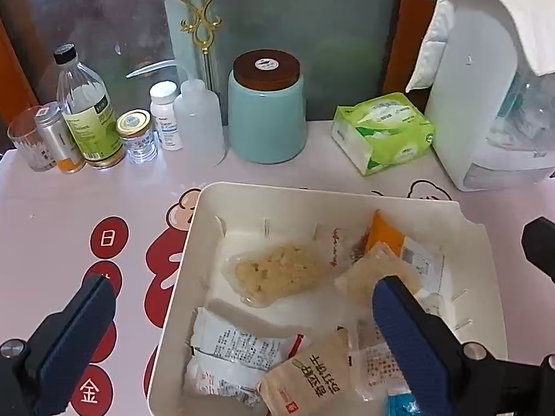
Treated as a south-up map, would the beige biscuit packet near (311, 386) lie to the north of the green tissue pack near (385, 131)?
Yes
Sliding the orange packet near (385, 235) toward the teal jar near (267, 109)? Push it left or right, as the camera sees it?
Left
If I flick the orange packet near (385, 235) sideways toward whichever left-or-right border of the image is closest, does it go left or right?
Right
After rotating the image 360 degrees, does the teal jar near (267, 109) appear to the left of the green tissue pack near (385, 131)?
Yes
